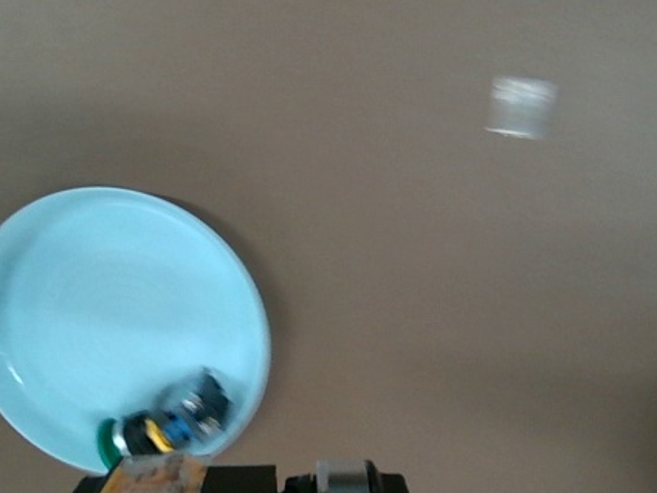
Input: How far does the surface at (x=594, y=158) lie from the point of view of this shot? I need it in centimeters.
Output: 34.2
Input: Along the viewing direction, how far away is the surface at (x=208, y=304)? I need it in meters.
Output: 0.359
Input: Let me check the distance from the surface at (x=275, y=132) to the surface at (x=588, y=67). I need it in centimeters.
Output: 17.0
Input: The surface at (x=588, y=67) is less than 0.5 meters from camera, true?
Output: yes
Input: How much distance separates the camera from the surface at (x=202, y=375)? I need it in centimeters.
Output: 35.9
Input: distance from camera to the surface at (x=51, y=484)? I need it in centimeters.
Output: 39.1
